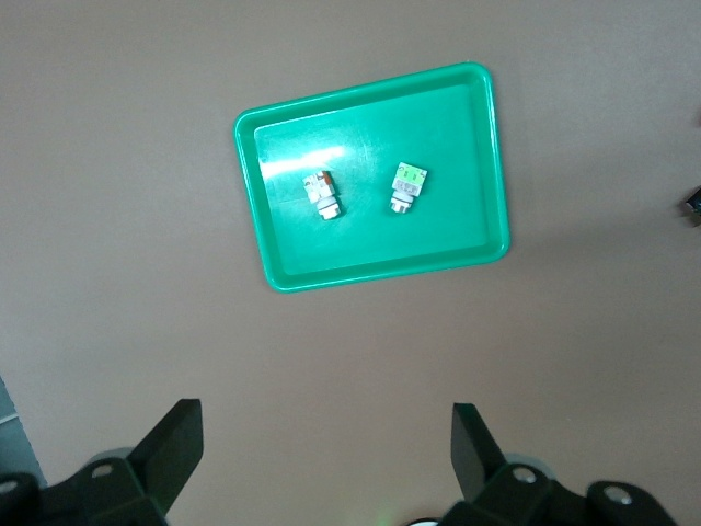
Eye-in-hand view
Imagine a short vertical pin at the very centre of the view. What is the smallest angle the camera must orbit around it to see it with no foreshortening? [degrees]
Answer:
approximately 76°
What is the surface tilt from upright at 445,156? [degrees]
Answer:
approximately 89°
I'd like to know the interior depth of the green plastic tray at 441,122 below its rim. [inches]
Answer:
approximately 0.9 in
